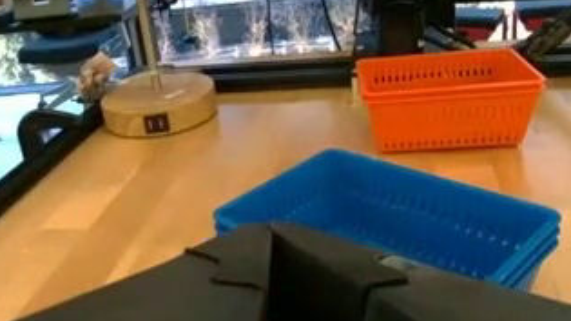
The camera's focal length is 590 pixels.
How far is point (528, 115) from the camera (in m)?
0.535
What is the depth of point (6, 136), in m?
3.433
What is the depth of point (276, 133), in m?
0.667
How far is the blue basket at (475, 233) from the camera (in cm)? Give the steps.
Physical span ~ 17.0 cm
Edges: (258, 188), (557, 243)
Apparent span = sqrt((557 - 258)**2 + (243 - 188)**2) = 304 px
Depth = focal length * physical span / apparent span = 590 * 17.0 / 304 = 33.0 cm
